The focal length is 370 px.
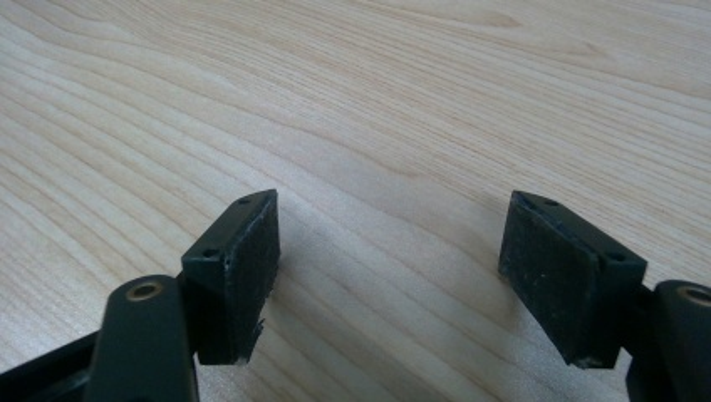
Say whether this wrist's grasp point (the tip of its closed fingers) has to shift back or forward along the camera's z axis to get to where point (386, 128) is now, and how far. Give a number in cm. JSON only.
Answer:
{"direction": "forward", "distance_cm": 1.8}

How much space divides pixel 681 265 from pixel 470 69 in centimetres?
9.5

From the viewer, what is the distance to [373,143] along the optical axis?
0.13m

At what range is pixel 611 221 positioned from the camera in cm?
11.2

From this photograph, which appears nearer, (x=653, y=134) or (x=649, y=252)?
(x=649, y=252)

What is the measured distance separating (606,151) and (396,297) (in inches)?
3.54

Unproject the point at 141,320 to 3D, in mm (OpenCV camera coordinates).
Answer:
(-30, 17, 50)

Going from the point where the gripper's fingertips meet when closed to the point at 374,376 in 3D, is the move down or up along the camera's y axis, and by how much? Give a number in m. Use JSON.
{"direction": "down", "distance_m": 0.038}

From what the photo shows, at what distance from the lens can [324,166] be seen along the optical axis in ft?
0.40

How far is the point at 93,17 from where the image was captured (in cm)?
16.2

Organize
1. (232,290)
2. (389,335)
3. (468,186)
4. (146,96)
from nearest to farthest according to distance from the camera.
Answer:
(232,290)
(389,335)
(468,186)
(146,96)

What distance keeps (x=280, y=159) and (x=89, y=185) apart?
0.208ft

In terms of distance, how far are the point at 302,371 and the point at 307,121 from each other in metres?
0.08

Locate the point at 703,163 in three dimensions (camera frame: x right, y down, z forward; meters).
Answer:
(0.117, -0.013, 0.122)

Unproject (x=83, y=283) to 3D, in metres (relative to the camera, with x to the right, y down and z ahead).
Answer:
(-0.078, 0.024, 0.104)

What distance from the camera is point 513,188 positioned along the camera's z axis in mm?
118

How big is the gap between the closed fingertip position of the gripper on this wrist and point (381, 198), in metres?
0.008

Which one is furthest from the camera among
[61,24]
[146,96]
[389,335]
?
[61,24]

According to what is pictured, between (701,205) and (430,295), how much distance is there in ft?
0.30

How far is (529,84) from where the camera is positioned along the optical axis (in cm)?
14.0

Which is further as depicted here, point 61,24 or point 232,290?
point 61,24

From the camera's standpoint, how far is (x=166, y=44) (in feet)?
0.50

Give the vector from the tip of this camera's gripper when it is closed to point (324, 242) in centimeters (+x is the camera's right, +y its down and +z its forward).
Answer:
(-1.8, 0.6, -0.3)

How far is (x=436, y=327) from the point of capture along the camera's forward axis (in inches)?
3.85

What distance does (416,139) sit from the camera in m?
0.13

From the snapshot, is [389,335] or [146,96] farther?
[146,96]

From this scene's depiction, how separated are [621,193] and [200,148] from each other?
141 millimetres
